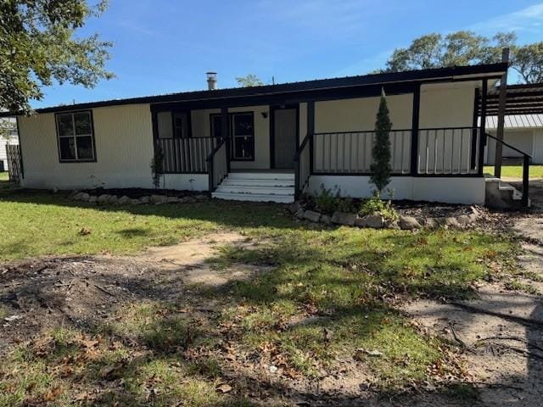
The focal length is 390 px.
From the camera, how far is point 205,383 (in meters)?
2.42

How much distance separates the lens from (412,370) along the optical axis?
2.54 m

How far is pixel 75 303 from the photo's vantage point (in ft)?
11.2

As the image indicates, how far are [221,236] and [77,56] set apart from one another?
15.7m

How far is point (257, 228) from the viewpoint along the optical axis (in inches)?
271

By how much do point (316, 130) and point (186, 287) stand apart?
7827mm

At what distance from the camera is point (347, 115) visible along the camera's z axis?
1061 centimetres

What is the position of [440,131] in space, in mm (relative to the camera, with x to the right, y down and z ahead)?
(4270, -1809, 9766)

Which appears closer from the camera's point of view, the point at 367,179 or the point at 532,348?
the point at 532,348

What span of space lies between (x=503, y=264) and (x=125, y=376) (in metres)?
4.34

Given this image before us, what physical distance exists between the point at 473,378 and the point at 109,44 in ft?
68.6

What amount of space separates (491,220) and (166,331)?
6.32 m

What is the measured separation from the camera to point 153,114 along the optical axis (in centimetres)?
1152

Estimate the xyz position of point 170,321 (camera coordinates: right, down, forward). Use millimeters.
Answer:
(-841, 990, 3238)

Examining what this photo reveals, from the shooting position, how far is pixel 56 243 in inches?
235

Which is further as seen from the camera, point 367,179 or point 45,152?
point 45,152

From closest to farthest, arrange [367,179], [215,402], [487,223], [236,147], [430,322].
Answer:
1. [215,402]
2. [430,322]
3. [487,223]
4. [367,179]
5. [236,147]

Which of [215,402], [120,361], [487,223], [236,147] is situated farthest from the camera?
[236,147]

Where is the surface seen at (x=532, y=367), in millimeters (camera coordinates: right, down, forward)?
(1728, 1088, 2564)

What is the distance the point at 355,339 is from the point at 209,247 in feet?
10.6

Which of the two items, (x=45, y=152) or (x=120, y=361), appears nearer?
(x=120, y=361)

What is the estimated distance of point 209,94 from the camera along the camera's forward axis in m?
10.2

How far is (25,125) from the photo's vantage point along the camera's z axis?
14.0 meters
